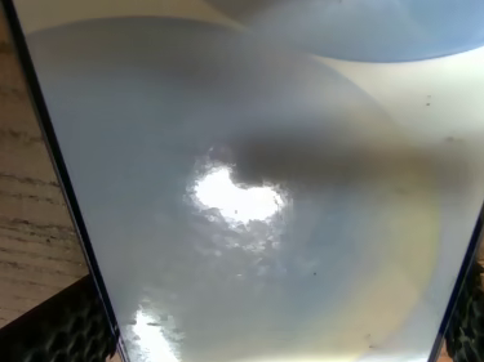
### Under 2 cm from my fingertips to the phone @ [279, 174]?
No

